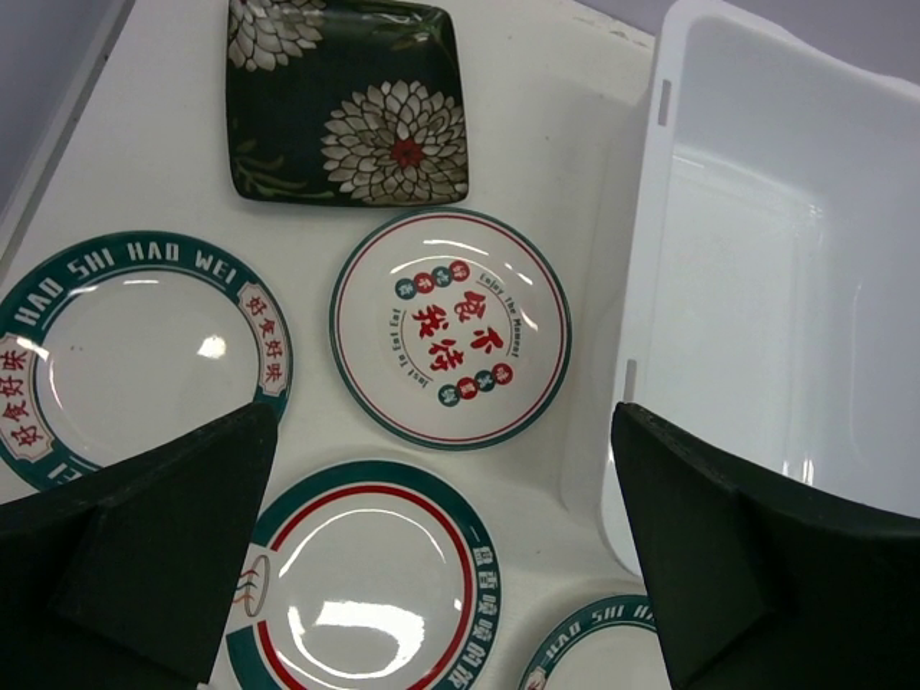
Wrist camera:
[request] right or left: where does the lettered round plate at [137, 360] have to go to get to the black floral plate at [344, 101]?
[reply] right
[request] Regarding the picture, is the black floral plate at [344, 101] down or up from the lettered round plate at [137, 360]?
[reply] up
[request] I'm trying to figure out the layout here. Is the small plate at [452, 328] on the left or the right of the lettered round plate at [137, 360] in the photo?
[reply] right
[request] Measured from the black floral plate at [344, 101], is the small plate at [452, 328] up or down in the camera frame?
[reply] down
